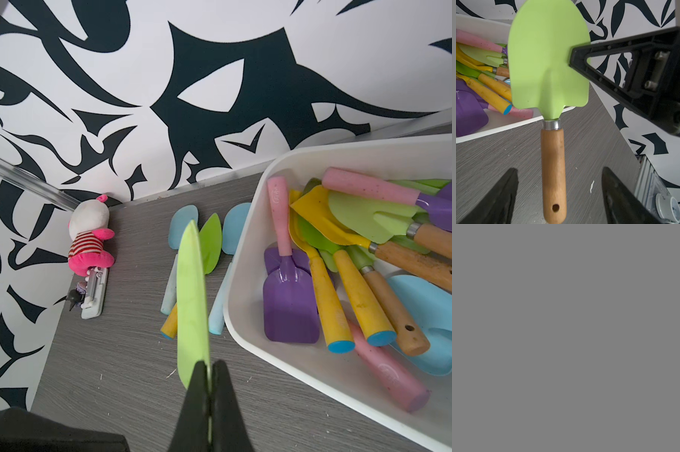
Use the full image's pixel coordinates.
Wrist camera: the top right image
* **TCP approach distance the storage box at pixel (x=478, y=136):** 10.9cm
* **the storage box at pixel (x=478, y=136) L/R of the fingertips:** Left
